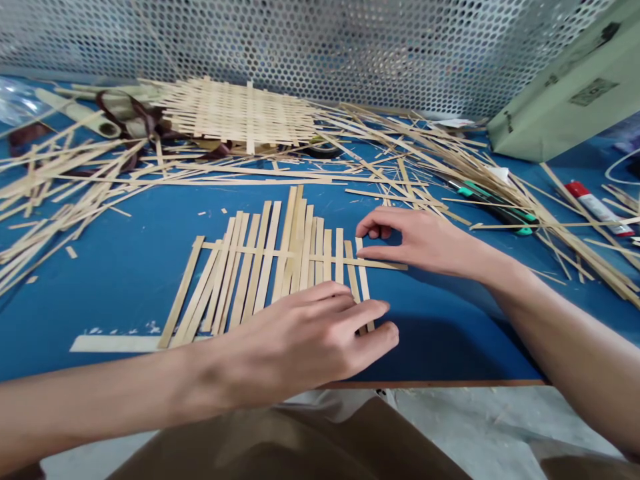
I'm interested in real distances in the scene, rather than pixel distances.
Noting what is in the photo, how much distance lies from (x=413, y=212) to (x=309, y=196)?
0.149 meters

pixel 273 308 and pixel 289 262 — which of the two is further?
pixel 289 262

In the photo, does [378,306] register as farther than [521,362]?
No

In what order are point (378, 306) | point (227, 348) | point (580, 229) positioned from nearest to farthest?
point (227, 348), point (378, 306), point (580, 229)

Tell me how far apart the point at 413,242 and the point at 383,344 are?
129mm

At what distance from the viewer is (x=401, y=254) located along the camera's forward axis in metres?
0.225

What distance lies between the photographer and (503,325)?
0.240 m

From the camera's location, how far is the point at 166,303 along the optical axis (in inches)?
8.45

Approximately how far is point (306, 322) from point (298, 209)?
196 mm

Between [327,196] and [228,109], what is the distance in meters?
0.230

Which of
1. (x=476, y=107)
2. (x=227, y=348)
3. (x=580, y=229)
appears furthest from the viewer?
(x=476, y=107)

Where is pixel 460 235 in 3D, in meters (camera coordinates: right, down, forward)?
(0.133, -0.006, 0.201)

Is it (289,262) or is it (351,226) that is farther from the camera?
(351,226)

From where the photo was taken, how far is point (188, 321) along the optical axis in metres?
0.208

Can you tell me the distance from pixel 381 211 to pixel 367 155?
0.197 meters

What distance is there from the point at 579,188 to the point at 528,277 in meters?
0.363

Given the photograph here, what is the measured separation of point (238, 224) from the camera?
26.8cm

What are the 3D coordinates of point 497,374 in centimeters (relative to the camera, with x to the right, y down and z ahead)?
(18.4, 18.5, 22.1)

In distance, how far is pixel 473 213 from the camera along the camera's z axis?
1.064 ft

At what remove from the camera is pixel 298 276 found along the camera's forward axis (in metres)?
0.241

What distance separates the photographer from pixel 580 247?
0.961 feet

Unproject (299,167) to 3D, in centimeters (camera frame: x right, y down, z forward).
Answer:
(-3.3, -15.5, 33.7)

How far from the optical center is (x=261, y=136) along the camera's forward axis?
306 mm
